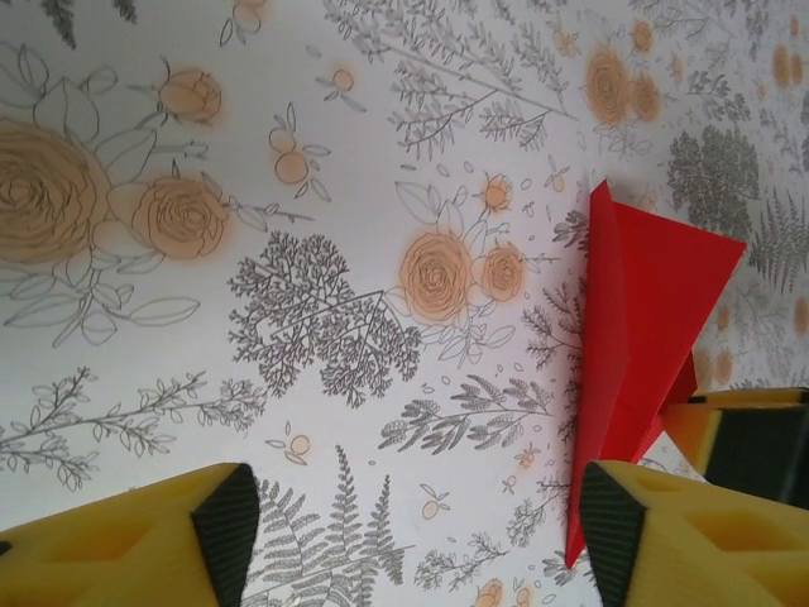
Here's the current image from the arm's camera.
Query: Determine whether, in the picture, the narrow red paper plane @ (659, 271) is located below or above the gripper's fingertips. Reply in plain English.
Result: The narrow red paper plane @ (659, 271) appears above the gripper's fingertips in the picture.
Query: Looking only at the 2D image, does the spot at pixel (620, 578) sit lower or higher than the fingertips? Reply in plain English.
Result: The spot at pixel (620, 578) is lower in the 2D image.
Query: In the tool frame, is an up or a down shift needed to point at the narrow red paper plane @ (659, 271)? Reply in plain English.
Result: To aim directly at the narrow red paper plane @ (659, 271), the end effector must shift, in its own frame, down.
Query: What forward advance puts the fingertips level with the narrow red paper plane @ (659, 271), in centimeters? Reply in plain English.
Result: Along the tool axis, the narrow red paper plane @ (659, 271) sits beyond the tool tip by 16.4 centimeters.
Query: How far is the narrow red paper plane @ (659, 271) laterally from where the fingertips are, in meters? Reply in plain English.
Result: For the fingers to line up with the narrow red paper plane @ (659, 271), the hand should shift 0.126 meters right.
